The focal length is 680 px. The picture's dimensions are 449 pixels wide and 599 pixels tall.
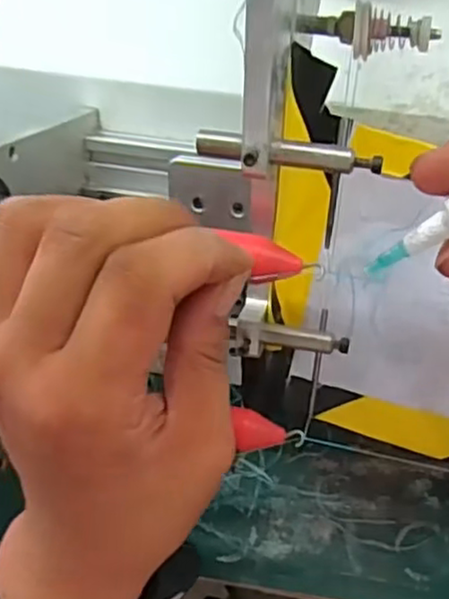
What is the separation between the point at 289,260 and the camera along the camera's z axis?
27.0 cm

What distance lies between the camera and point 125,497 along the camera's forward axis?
0.241 m

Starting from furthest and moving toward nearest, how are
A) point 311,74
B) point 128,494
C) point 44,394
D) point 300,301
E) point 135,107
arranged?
point 135,107
point 300,301
point 311,74
point 128,494
point 44,394

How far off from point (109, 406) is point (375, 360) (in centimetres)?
16.2

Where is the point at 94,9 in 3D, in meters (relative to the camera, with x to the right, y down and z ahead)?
(-0.072, -0.163, 0.432)

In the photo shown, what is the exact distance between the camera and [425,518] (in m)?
0.392

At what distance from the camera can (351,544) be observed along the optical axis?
15.34 inches

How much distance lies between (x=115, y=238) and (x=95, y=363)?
0.128ft

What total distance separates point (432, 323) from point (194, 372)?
13.8cm

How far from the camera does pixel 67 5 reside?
42.5 cm

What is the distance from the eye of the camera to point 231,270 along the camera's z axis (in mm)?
235

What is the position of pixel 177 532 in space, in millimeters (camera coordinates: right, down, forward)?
(-19, 94, 268)

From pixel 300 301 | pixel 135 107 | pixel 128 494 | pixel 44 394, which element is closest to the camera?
pixel 44 394

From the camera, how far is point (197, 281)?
22.6 cm

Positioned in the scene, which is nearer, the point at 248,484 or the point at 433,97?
the point at 433,97

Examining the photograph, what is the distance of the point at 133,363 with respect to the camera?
0.218m

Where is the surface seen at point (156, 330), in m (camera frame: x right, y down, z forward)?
(-0.021, 0.010, 0.219)

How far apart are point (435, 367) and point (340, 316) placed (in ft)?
0.177

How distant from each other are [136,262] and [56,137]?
6.23 inches

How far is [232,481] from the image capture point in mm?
422

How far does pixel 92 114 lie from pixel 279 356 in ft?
0.525

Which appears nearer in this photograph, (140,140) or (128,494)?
(128,494)

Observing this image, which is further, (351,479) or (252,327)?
(351,479)
